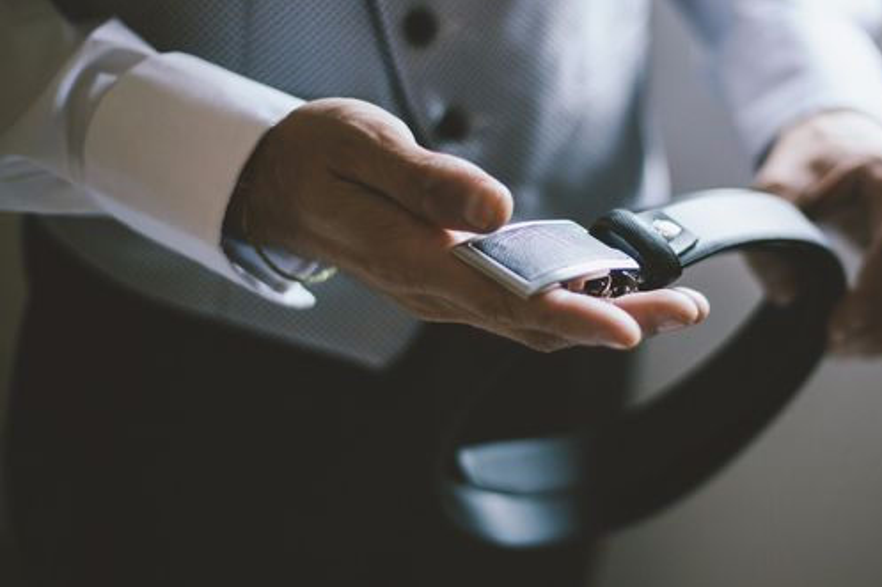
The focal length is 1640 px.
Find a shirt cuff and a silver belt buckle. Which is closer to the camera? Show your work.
Shirt cuff: at (181, 156), depth ≈ 68.1 cm
Silver belt buckle: at (551, 259), depth ≈ 58.4 cm
Compare the depths: 58.4 < 68.1
Closer to the camera: silver belt buckle
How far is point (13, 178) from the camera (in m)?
0.734
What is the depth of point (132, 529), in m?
0.905
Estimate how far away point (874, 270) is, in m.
0.789
